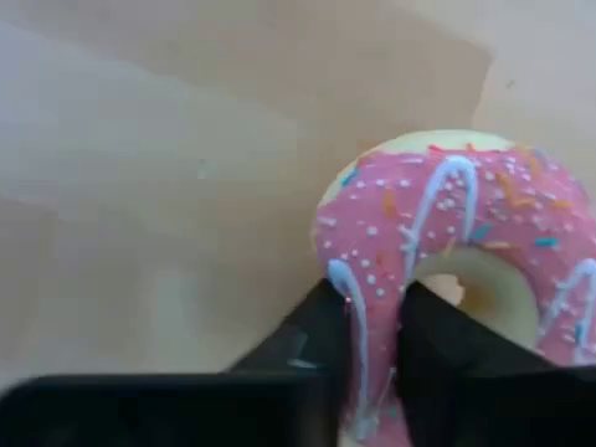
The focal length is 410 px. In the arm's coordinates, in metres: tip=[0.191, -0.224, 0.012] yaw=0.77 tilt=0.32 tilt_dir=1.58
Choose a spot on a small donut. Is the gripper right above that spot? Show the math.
Small donut: at (453, 203)
Going straight down, the gripper lands at: (353, 270)
Gap right in the image ≈ 0.010 m
Gap up in the image ≈ 0.026 m
Image right, in the arm's axes = (cos(yaw), sin(yaw)) = (cos(0.77), sin(0.77)) = (0.718, 0.696)
Image up, in the arm's axes = (-sin(yaw), cos(yaw)) = (-0.696, 0.718)
Move = gap right × image right + gap up × image up = 0.010 × (0.718, 0.696) + 0.026 × (-0.696, 0.718) = (-0.011, 0.026) m
New position = tip + move = (0.191, -0.224) + (-0.011, 0.026) = (0.180, -0.198) m
Distance to move = √((-0.011)² + 0.026²) = 0.028 m
Lined up (within 0.02 m)? 0.028 ≥ 0.02, so no
